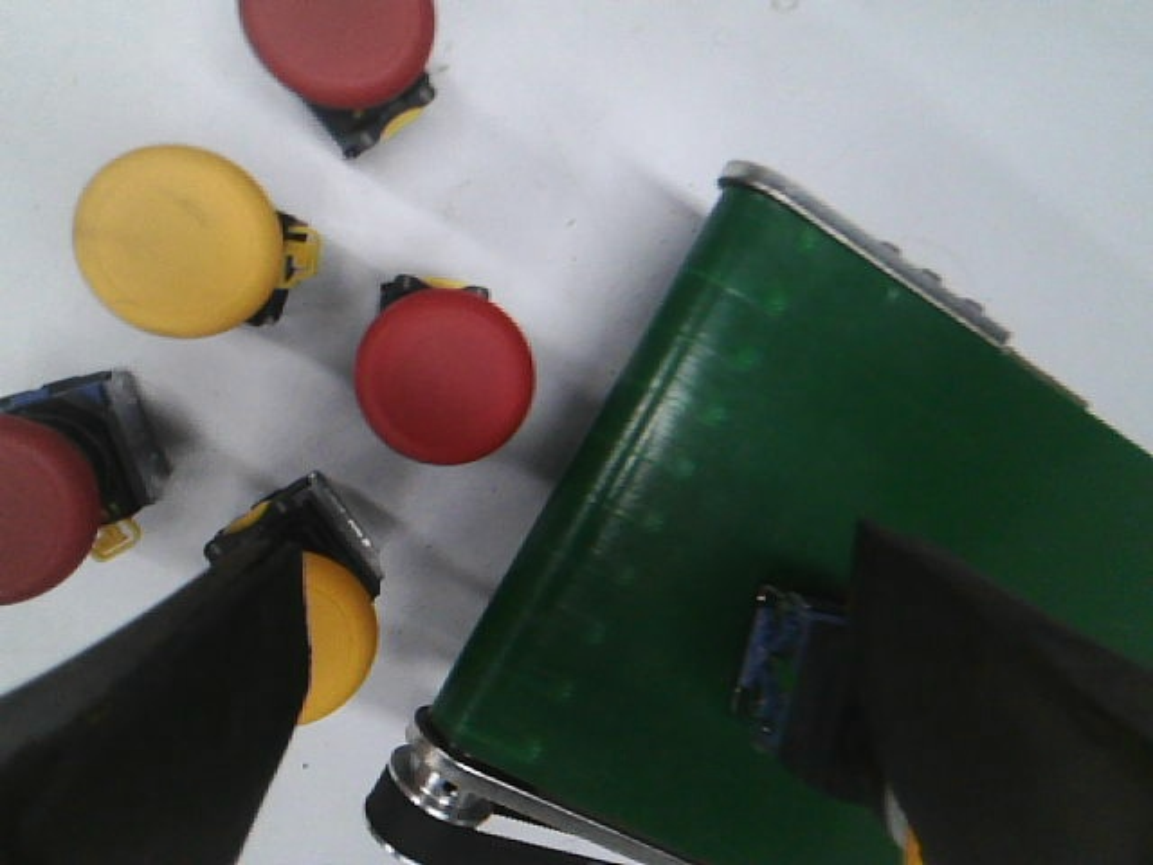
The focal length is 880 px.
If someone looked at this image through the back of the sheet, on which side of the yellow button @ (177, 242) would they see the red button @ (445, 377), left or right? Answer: left
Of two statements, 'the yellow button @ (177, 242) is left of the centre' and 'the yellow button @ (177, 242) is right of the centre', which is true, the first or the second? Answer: the first
